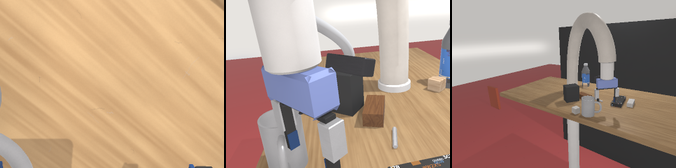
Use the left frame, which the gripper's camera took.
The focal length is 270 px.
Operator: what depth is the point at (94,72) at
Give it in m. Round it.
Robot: 0.16 meters
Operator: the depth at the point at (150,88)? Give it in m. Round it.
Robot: 0.17 meters
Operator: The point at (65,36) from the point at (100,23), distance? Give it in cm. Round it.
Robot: 2 centimeters
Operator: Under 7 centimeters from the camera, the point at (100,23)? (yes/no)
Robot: no
